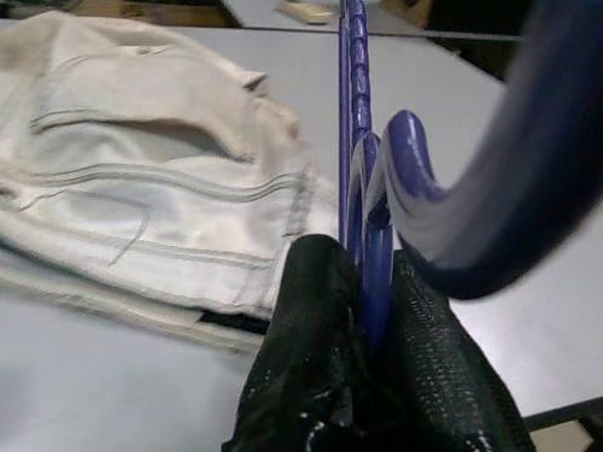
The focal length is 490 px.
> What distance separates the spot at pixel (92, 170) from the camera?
About 30.3 cm
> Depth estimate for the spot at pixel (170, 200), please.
About 29.2 cm
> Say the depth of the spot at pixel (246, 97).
About 37.4 cm
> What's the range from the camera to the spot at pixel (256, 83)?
About 48.5 cm
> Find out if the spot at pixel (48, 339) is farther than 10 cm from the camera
Yes
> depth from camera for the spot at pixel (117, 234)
About 27.9 cm
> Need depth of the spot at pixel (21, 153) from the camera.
About 31.9 cm
